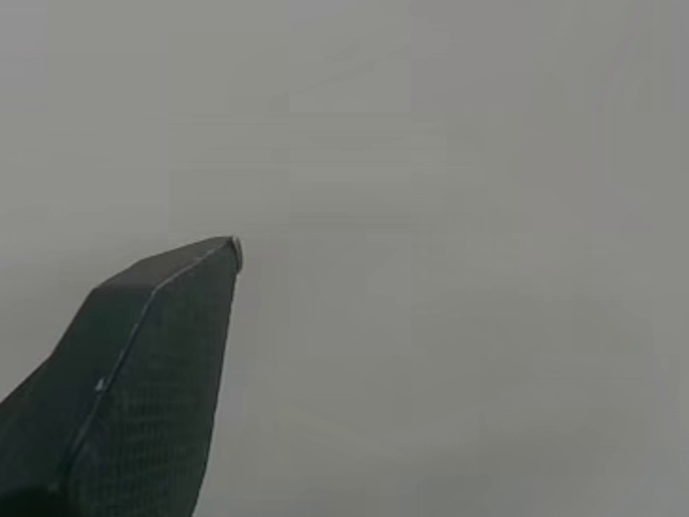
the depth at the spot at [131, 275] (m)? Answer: About 0.080 m.
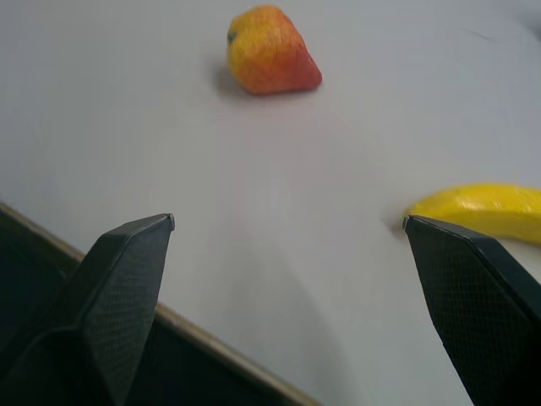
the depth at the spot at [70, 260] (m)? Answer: About 0.152 m.
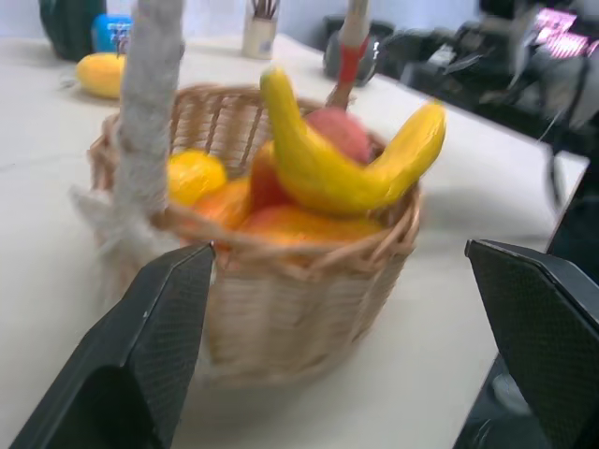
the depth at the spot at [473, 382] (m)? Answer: About 0.247 m.
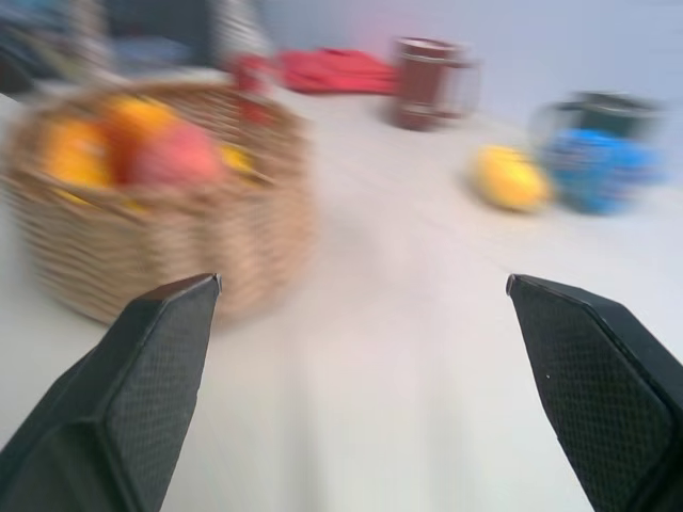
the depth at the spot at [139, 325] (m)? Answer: About 0.067 m.
